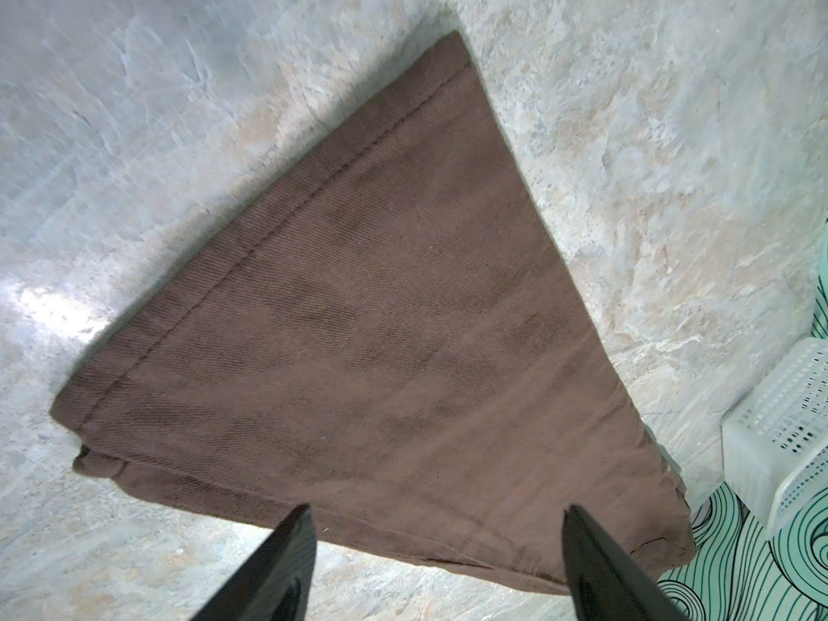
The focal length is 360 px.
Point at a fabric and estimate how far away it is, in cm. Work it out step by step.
Location: (365, 365)
Edge pixels: (160, 502), (577, 293)
Apparent span = sqrt((577 - 160)**2 + (502 - 293)**2) = 466 px
Real span ~ 27.8 cm
Distance from the camera = focal length * real span / apparent span = 360 * 27.8 / 466 = 21.5 cm
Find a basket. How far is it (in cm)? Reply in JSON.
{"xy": [794, 432], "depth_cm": 49.4}
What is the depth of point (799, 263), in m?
0.439
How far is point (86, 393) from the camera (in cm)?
14.6
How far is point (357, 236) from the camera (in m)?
0.172
